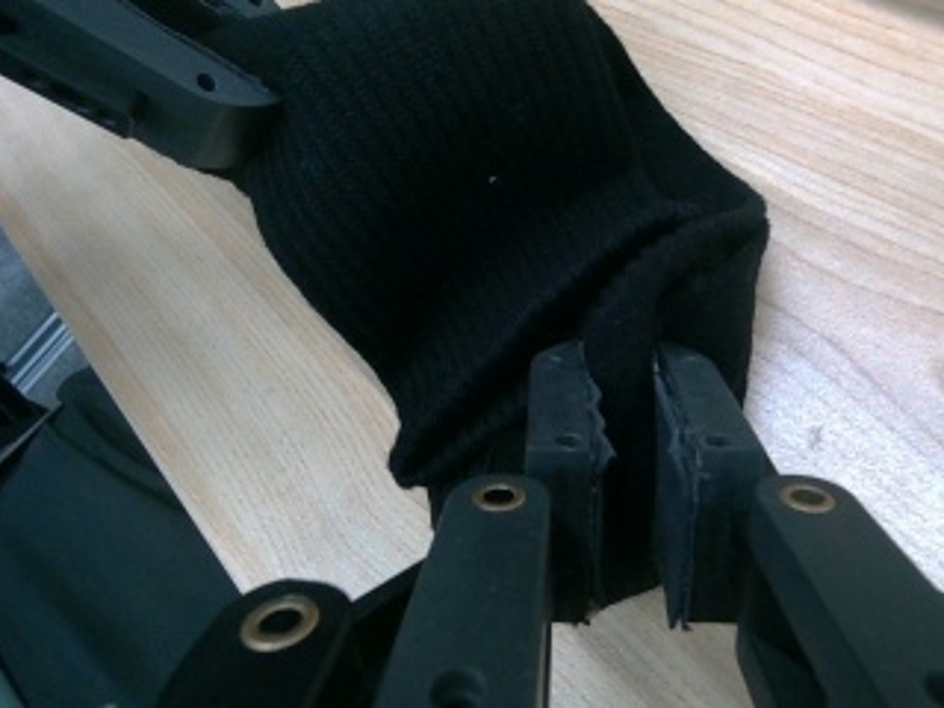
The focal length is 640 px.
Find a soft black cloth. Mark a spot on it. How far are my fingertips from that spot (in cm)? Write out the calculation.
Where the fingertips would meet: pixel (612, 391), depth ~ 11.2 cm
Soft black cloth: pixel (500, 213), depth ~ 10.8 cm
Forward = object depth - fingertip depth = 10.8 - 11.2 = -0.4 cm
Right of the fingertips ~ -1.9 cm
Down from the fingertips ~ -3.0 cm
Straight-line distance = sqrt(forward**2 + right**2 + down**2) = sqrt((-0.4)**2 + (-1.9)**2 + (-3.0)**2) = 3.6 cm
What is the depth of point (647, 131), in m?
0.119
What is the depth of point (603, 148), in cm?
10.6
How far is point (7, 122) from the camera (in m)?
0.261
